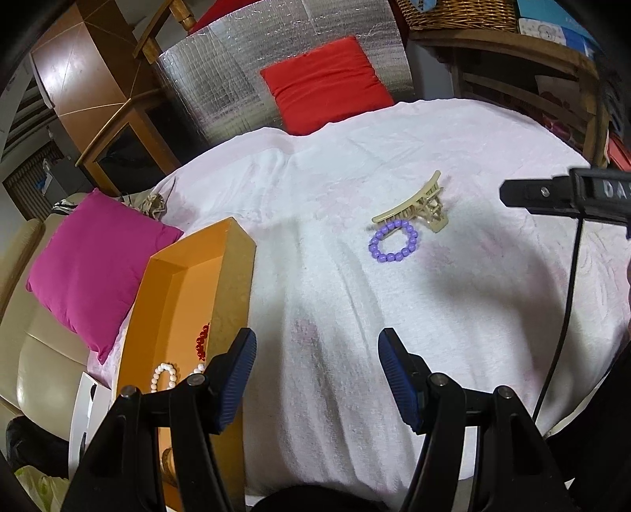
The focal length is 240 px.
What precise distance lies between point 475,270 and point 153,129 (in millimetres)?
1072

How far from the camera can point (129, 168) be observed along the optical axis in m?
0.747

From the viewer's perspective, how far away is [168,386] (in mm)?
256

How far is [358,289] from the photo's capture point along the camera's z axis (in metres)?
0.255

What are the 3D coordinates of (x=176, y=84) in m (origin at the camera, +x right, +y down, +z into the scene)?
(-0.587, -0.792, 0.667)

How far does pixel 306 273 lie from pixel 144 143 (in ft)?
3.010

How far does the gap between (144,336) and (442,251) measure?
1.429 feet

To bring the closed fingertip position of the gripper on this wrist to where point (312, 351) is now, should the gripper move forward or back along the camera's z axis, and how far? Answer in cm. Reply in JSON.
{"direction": "forward", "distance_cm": 10.2}

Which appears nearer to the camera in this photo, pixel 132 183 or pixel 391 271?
pixel 391 271

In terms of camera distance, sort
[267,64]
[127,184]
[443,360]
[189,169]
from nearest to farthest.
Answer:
[443,360] < [189,169] < [267,64] < [127,184]

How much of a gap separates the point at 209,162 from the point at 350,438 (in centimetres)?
73.2

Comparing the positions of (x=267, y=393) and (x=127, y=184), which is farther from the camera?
(x=127, y=184)

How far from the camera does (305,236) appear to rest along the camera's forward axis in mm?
335

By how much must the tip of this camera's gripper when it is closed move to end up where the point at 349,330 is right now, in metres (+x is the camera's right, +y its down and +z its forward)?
(0.034, 0.024, 0.101)

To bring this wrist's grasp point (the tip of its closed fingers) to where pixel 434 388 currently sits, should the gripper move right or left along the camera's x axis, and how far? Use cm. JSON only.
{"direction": "right", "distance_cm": 4.1}

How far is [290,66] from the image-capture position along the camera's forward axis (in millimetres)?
679

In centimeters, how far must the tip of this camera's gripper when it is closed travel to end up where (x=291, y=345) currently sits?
12.3

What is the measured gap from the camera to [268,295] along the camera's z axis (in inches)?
11.58

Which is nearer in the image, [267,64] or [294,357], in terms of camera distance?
[294,357]

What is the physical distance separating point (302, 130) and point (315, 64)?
308 millimetres

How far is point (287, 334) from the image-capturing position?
0.827 ft

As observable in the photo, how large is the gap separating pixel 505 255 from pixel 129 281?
2.219 feet

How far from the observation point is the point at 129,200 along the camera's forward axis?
0.666 m

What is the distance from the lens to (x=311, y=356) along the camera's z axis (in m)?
0.229

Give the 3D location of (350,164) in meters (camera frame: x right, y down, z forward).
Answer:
(0.065, -0.195, 0.413)

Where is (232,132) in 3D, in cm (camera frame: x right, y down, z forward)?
(-37.7, -62.6, 92.2)

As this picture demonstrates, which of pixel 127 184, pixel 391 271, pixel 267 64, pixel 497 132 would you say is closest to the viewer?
pixel 391 271
